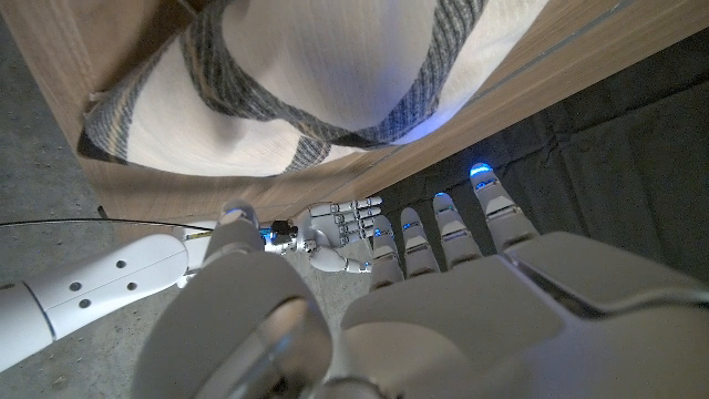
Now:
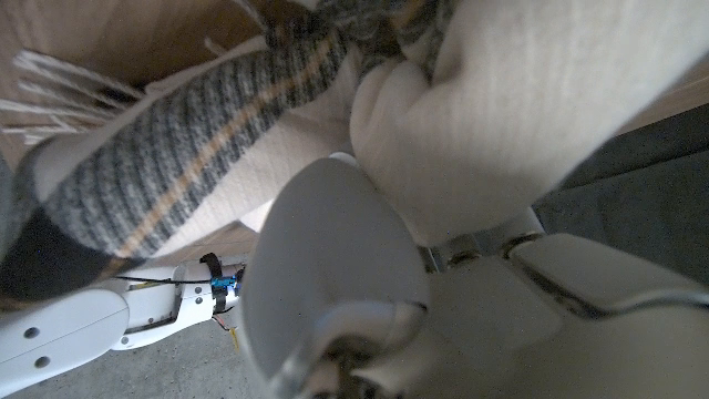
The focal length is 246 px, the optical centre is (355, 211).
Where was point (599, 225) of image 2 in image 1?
[630, 161]
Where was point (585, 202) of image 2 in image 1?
[614, 137]
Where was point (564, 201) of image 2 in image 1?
[590, 139]
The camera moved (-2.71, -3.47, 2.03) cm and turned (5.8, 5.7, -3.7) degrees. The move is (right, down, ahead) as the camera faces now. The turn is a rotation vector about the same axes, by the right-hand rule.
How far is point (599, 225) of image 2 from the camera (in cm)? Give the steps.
Same point in image 1: (630, 161)
Lens distortion: small
Corrected for the turn = (630, 161) rotated by (-5.8, -5.7, 3.7) degrees = (579, 205)
Disparity in x = 579 - 599 = -20 px
Pixels from centre = 579 - 355 = 224 px
Depth = (focal length * move right - pixels from centre * move ahead) / disparity = (246 * (-2.71) - 224 * 2.03) / (-20) = (-666.66 - 454.72) / (-20) = -1121.38 / (-20) = 56.1 cm
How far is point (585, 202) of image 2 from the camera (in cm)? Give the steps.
Same point in image 1: (614, 137)
Lens distortion: small
Corrected for the turn = (614, 137) rotated by (-5.8, -5.7, 3.7) degrees = (566, 183)
Disparity in x = 566 - 585 = -19 px
Pixels from centre = 566 - 355 = 211 px
Depth = (focal length * move right - pixels from centre * move ahead) / disparity = (246 * (-2.71) - 211 * 2.03) / (-19) = (-666.66 - 428.33) / (-19) = -1094.99 / (-19) = 57.6 cm
